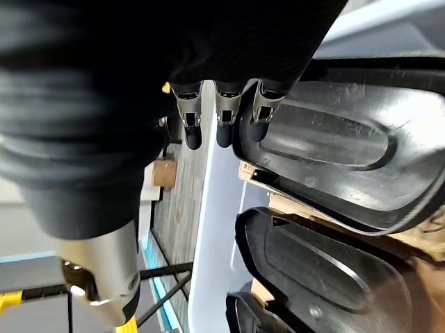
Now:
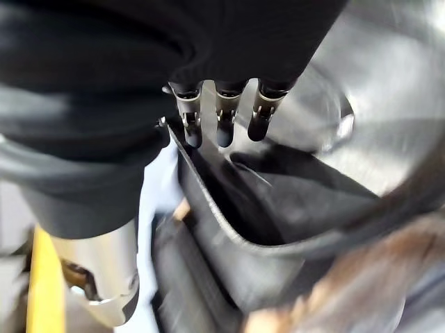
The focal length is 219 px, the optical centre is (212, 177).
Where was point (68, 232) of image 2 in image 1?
on the gripper
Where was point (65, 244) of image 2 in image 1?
on the gripper
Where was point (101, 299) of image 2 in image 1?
on the gripper
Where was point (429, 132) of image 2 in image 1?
out of view
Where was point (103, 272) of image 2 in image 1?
on the gripper
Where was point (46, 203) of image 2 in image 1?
on the gripper
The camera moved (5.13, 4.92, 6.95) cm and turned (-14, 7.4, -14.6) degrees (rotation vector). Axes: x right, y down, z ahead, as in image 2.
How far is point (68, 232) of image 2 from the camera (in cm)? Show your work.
Match in image 1: it moves with the camera, so can't triangulate
Depth ≈ 5.2 cm
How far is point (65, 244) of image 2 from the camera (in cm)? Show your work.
Match in image 1: it moves with the camera, so can't triangulate
Depth ≈ 5.4 cm
